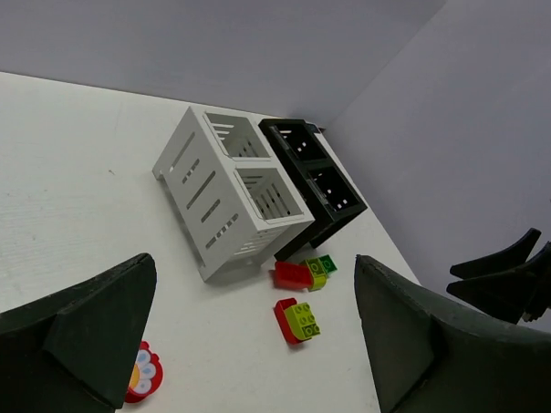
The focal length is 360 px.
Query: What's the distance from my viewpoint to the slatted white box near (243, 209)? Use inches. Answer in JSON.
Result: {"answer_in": 16.0}
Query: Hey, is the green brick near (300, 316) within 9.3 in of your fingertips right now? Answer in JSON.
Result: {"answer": false}
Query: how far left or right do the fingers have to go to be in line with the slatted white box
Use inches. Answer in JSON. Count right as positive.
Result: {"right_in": -0.9}
